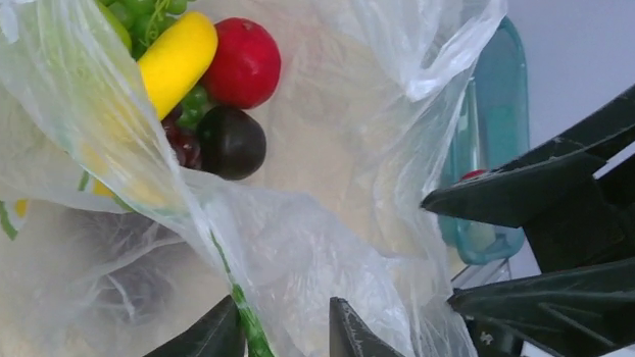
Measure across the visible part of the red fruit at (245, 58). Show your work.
Real size ≈ 6.9 cm
Endpoints: (234, 106), (254, 22)
Size in pixels = √((254 - 234)² + (106 - 22)²) = 86 px
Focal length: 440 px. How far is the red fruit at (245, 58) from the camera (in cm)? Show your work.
Depth = focal length × real size / size in pixels = 440 × 6.9 / 86 = 35.3 cm
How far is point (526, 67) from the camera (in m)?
0.710
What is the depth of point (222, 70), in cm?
35.4
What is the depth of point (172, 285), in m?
0.383
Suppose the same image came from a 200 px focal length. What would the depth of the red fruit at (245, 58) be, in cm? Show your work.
Depth = focal length × real size / size in pixels = 200 × 6.9 / 86 = 16.0 cm
